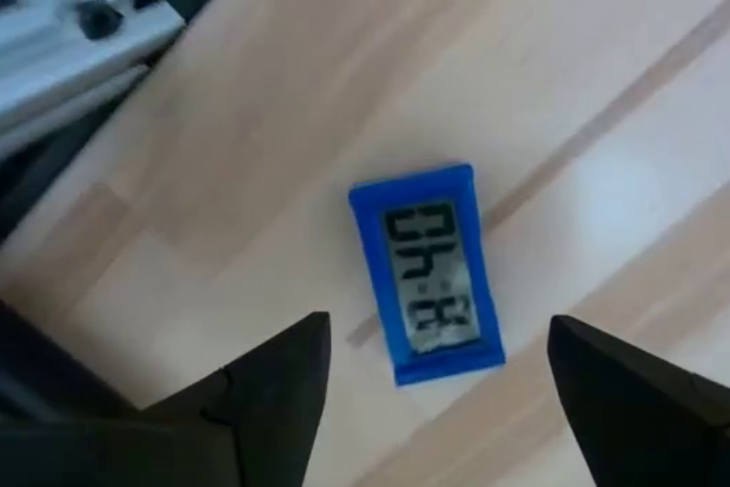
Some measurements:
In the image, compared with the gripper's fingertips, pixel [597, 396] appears lower.
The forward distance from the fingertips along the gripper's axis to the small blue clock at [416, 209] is 0.034 meters.
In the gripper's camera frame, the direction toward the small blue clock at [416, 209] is up.
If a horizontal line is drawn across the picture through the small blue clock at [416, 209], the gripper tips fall below it.
